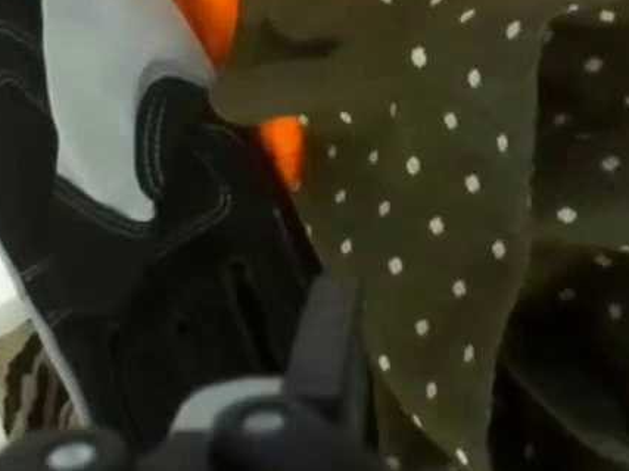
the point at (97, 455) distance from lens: 11 cm.
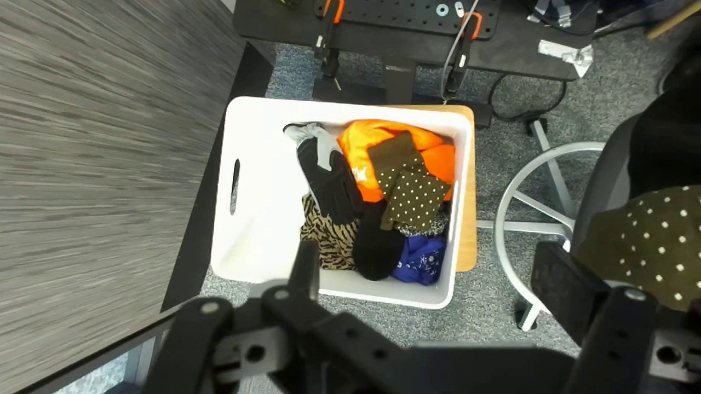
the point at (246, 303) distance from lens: 12 cm.
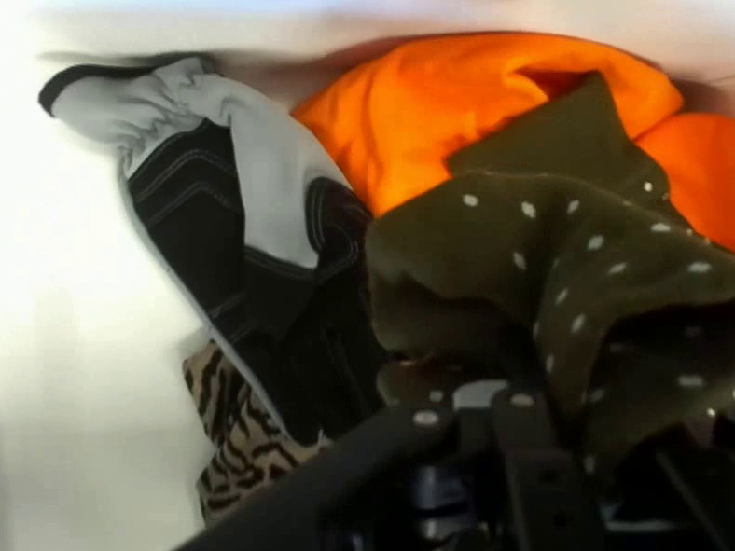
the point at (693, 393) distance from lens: 11 cm.
